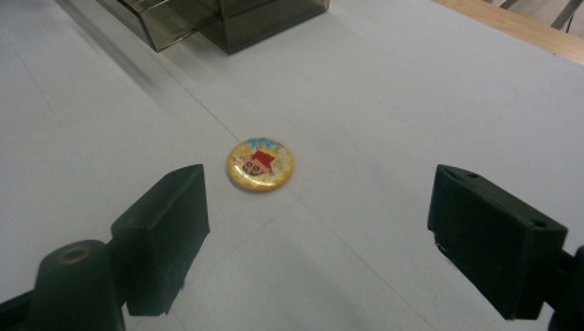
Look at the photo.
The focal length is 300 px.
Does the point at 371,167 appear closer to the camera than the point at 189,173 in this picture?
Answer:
No.
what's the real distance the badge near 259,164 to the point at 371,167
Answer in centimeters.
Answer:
Approximately 8 cm.
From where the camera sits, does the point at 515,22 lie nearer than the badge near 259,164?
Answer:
No.
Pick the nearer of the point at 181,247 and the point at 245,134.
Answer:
The point at 181,247.
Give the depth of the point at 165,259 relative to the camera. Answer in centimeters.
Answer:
Approximately 7 cm.
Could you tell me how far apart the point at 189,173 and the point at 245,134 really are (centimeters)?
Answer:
Approximately 13 cm.
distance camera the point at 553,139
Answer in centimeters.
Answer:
Approximately 23 cm.
